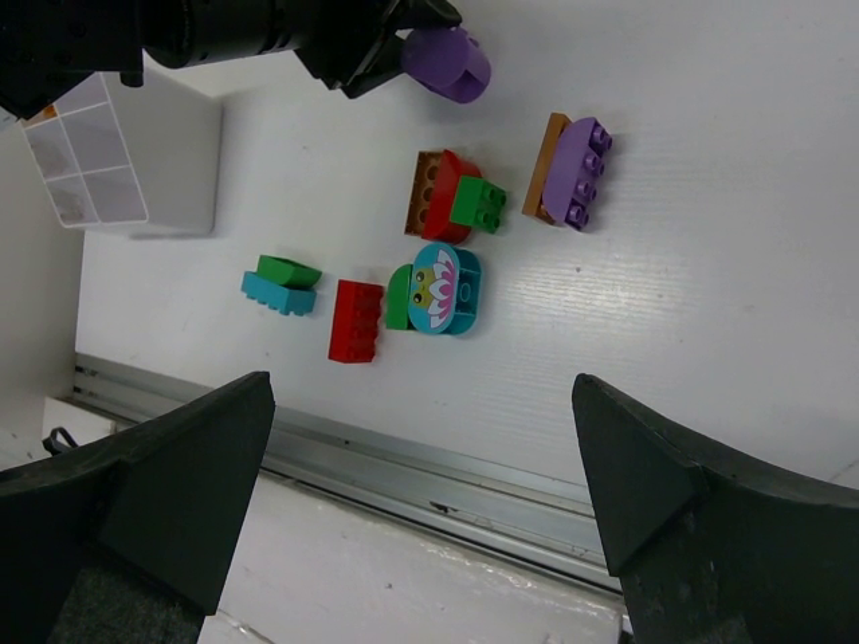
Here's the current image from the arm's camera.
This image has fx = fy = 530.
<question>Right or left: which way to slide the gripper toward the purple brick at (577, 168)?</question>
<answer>Right</answer>
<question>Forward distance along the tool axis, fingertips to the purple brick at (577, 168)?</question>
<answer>About 18.2cm</answer>
